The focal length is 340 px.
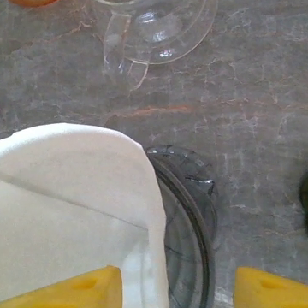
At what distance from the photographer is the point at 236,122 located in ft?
0.943

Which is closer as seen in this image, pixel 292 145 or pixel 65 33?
pixel 292 145

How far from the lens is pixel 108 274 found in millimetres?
84

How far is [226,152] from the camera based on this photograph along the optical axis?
0.289m

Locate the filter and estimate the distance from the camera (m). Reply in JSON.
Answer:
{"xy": [54, 220], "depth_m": 0.157}

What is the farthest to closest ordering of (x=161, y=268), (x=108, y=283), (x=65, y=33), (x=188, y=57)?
(x=65, y=33)
(x=188, y=57)
(x=161, y=268)
(x=108, y=283)

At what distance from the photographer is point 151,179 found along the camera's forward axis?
11.5cm

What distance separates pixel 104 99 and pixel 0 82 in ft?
0.382

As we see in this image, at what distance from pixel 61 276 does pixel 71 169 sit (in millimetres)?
52

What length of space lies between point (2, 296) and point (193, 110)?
0.212 m

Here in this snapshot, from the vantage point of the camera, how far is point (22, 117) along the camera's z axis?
0.343m

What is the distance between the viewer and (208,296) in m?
0.125

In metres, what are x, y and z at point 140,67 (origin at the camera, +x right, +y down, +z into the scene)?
(-0.013, -0.080, 0.312)

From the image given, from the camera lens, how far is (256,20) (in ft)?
0.935

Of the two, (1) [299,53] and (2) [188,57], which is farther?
(2) [188,57]

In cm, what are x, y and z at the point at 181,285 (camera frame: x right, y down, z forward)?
(1.1, 5.0, 12.7)

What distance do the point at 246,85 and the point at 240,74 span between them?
0.037ft

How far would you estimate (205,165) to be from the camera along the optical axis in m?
0.292
